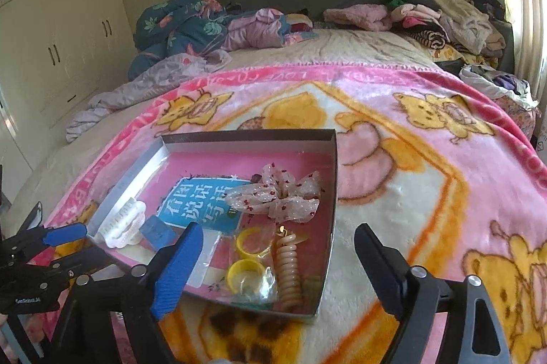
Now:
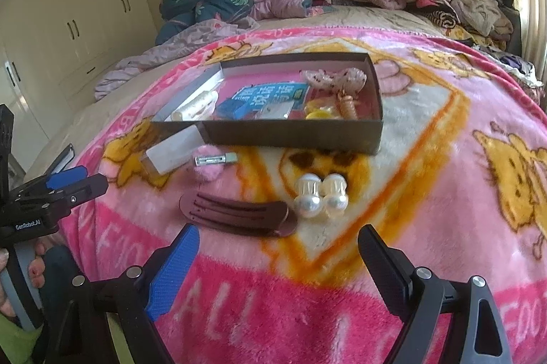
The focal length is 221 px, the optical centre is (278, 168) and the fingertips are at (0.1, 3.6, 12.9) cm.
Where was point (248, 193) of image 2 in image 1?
[172, 349]
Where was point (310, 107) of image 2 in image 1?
[240, 247]
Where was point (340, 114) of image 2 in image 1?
[273, 266]
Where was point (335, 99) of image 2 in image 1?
[275, 230]
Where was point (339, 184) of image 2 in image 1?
out of view
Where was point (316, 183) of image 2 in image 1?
out of view
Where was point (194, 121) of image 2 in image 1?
[114, 257]
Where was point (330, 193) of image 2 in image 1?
out of view
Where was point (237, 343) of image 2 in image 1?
out of view
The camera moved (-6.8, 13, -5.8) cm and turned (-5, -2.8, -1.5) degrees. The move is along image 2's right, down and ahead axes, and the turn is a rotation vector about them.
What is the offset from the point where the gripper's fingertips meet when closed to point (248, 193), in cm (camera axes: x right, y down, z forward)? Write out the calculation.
Match in image 1: (172, 349)
Lens distortion: too large to triangulate
Estimated depth ≈ 21.0 cm
Right of the camera = (x - centre x) * depth / focal length = (248 - 278) * 21.0 / 221 = -2.9 cm
Down from the camera = (y - centre y) * depth / focal length = (193 - 168) * 21.0 / 221 = 2.4 cm
Offset = (right, down, depth) - fingertips = (-2.9, 2.4, 21.0) - (0.1, 3.6, 12.9) = (-3.0, -1.2, 8.1) cm
If I closed now, would that point be between the fingertips? no
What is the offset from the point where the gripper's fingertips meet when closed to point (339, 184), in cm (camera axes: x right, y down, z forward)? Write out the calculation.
Match in image 1: out of view, so can't triangulate
Estimated depth ≈ 17.0 cm
Right of the camera ≈ 4.9 cm
Down from the camera ≈ 1.3 cm
Offset = (right, down, depth) - fingertips = (4.9, 1.3, 17.0) - (0.1, 3.6, 12.9) = (4.8, -2.3, 4.1) cm
If I closed now, would that point be between the fingertips? no
